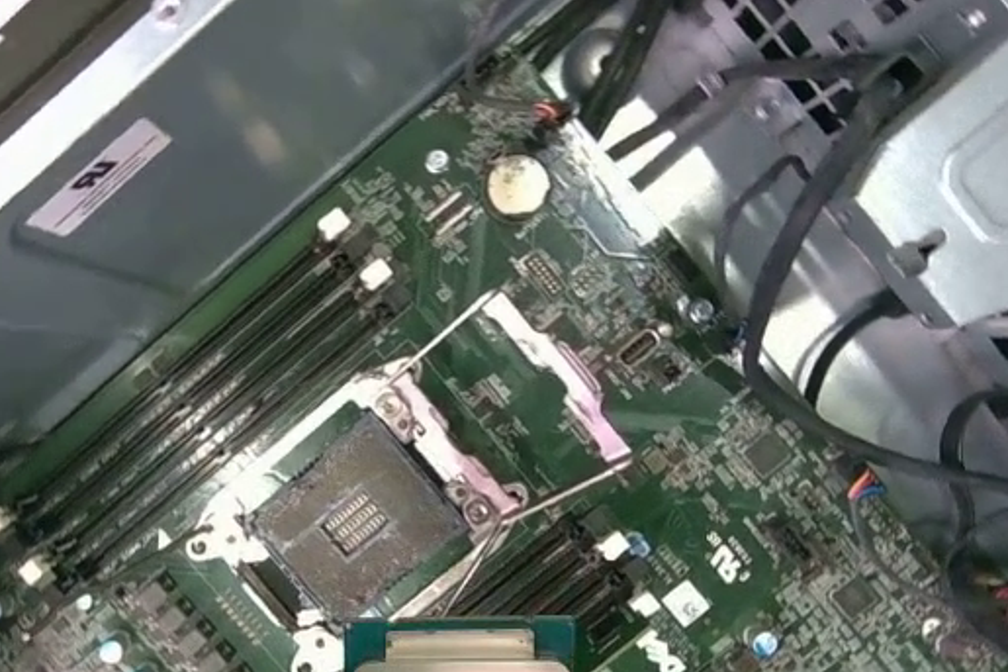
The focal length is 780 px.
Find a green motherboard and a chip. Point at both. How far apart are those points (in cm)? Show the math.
Green motherboard: at (462, 398), depth ≈ 26.4 cm
Chip: at (363, 516), depth ≈ 26.3 cm
Offset in the image plane ≈ 5.2 cm
Depth offset = 26.4 − 26.3 = 0.1 cm
Straight-line distance = √(offset in the image plane² + depth offset²) = √(5.2² + 0.1²) = 5.2 cm
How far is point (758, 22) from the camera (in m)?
0.25
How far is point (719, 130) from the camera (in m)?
0.27
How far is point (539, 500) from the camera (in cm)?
26.5
